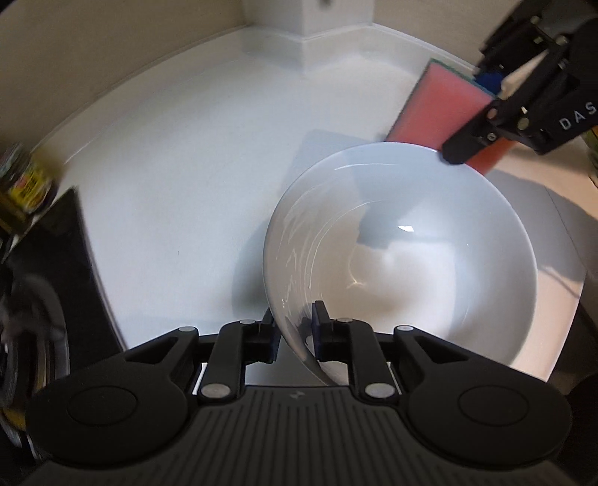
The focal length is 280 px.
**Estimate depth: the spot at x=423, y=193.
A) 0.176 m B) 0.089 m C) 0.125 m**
A

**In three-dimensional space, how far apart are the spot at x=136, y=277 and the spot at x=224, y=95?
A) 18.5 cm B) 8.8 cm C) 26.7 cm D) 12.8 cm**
C

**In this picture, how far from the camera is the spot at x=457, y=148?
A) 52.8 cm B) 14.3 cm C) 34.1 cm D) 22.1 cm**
B

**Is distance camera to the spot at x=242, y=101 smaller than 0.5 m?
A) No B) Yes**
B

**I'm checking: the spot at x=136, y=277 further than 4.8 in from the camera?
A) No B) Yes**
B

